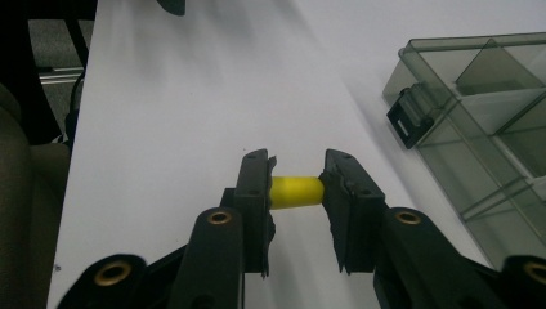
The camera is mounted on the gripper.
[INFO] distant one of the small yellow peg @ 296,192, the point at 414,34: point at 414,34
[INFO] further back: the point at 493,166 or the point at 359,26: point at 359,26
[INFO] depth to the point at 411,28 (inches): 10
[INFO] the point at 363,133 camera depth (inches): 7
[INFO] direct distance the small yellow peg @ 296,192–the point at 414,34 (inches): 9
